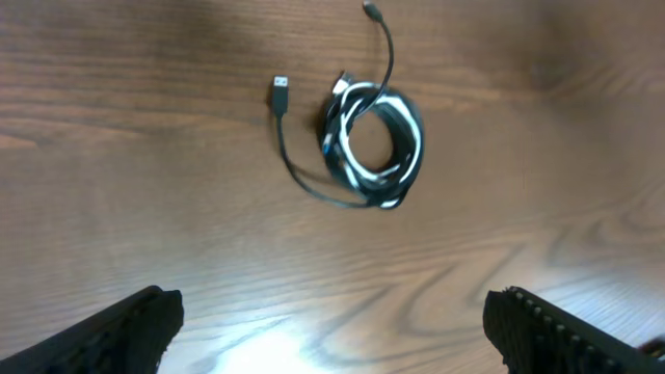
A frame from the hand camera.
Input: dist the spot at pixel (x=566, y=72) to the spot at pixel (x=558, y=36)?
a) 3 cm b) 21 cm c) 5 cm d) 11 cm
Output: c)
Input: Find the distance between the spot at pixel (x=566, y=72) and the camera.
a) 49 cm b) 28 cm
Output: a)
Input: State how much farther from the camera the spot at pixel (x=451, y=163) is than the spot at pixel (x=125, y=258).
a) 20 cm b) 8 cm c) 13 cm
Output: c)
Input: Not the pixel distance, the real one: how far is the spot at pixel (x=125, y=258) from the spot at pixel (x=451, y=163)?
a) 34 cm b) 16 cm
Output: a)
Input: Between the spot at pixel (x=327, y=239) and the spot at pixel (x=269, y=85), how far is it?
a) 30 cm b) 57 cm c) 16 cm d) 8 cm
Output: c)
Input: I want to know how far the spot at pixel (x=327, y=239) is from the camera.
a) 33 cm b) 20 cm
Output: a)
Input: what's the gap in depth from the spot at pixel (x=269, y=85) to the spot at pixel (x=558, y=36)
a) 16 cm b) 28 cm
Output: a)
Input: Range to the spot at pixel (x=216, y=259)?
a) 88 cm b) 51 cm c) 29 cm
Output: c)
